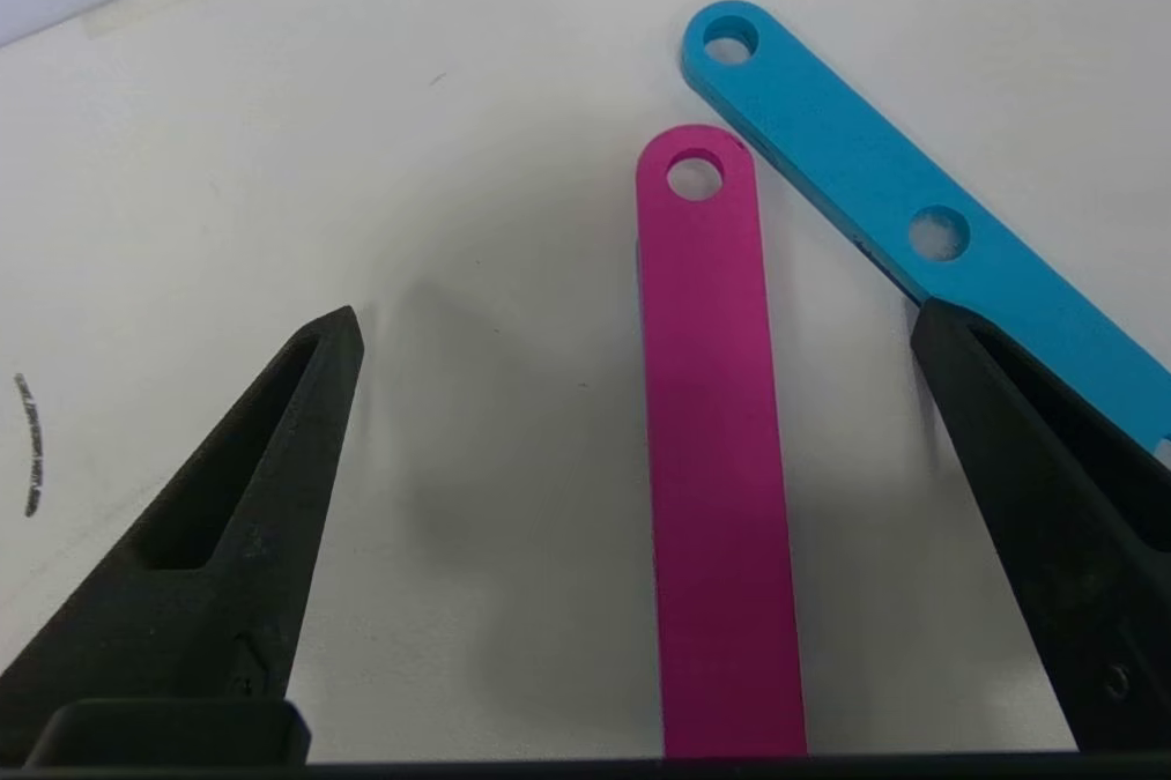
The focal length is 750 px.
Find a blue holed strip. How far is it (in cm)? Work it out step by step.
Position in the image: (792, 108)
Opposite edges: (934, 296), (1000, 222)
Apparent size = sqrt((1000 - 934)**2 + (296 - 222)**2) = 99 px
True size ~ 1.8 cm
Depth = focal length * true size / apparent size = 750 * 1.8 / 99 = 13.6 cm
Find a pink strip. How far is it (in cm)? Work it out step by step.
Position in the image: (725, 591)
Opposite edges: (649, 446), (778, 438)
Apparent size = sqrt((778 - 649)**2 + (446 - 438)**2) = 129 px
True size ~ 2.0 cm
Depth = focal length * true size / apparent size = 750 * 2.0 / 129 = 11.6 cm
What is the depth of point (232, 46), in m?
0.160
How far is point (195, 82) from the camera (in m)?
0.158
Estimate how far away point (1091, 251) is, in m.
0.130
